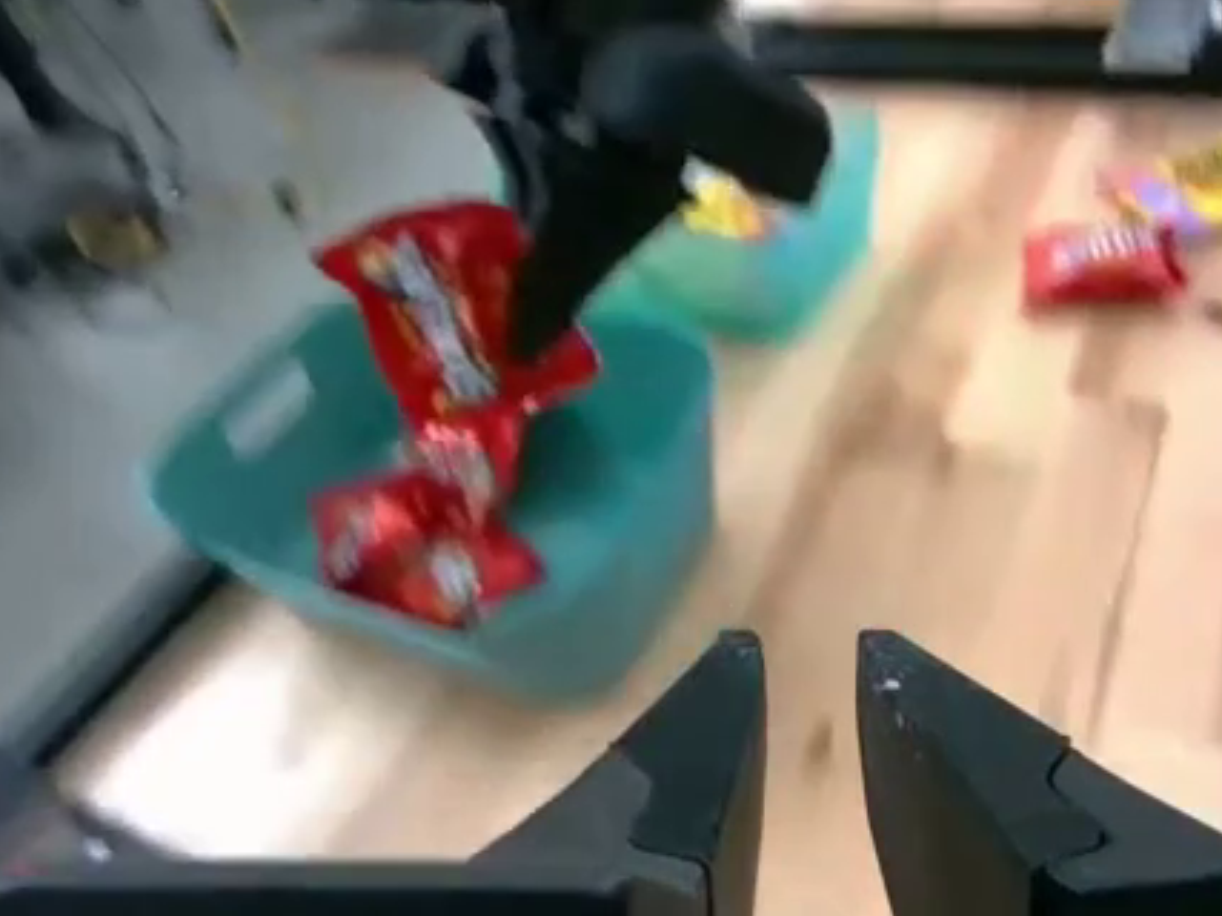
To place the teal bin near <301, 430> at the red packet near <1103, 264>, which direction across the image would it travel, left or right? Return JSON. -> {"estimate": "right"}
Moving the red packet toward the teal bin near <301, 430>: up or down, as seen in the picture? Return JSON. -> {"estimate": "down"}
